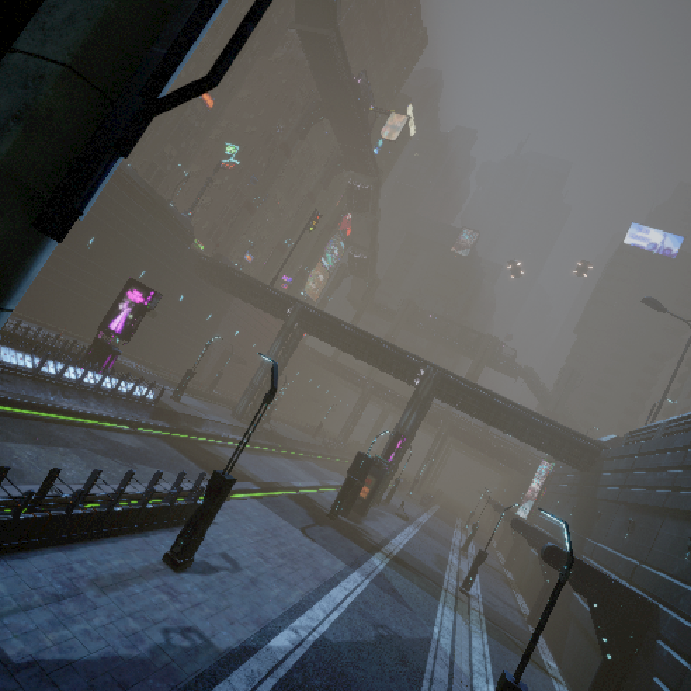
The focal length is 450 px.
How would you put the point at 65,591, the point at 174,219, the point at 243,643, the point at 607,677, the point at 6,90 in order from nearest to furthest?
the point at 6,90
the point at 65,591
the point at 243,643
the point at 607,677
the point at 174,219

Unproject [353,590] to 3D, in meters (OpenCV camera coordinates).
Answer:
(0.24, 8.79, 16.20)

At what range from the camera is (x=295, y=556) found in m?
16.2

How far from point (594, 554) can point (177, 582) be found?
857 inches

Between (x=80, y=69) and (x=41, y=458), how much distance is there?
15725mm

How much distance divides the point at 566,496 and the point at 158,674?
36438mm

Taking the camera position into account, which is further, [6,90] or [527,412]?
[527,412]

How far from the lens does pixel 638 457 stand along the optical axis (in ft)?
80.0

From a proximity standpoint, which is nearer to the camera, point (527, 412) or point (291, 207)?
point (527, 412)

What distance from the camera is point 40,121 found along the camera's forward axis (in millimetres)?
3182

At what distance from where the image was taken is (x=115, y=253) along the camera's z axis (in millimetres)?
37153

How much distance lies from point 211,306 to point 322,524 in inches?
1355

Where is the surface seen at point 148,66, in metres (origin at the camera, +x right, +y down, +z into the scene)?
(-1.55, -2.18, 3.45)

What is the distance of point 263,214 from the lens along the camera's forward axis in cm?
7128

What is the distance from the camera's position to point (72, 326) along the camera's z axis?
36528 millimetres

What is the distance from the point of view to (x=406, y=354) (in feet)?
125

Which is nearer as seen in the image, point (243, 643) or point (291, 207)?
point (243, 643)

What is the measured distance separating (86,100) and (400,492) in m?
59.1

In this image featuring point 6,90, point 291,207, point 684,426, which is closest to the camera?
point 6,90

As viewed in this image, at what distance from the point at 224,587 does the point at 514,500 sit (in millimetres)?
64067

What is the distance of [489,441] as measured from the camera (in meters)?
67.3

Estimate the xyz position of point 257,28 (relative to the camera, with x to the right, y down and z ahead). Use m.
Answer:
(-10.39, -37.15, 52.12)

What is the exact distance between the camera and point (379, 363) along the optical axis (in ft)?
125
